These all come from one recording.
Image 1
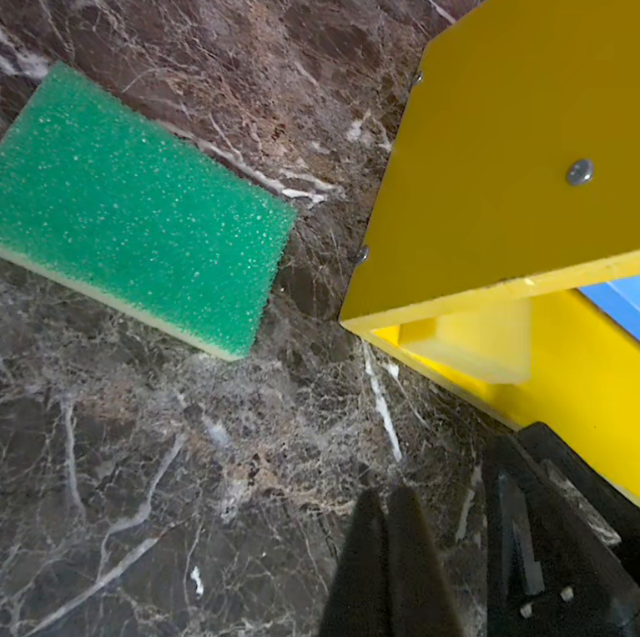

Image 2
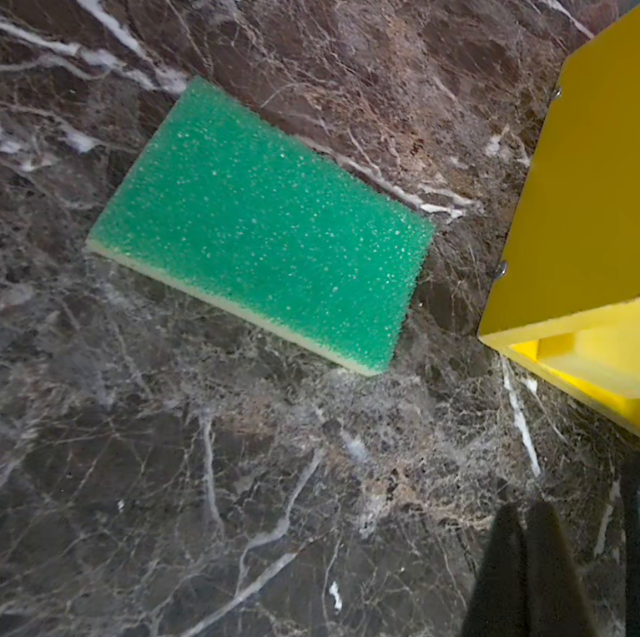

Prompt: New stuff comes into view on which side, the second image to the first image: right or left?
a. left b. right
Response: b.

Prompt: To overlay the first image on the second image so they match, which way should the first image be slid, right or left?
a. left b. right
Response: b.

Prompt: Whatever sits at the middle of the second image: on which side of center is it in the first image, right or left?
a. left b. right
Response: a.

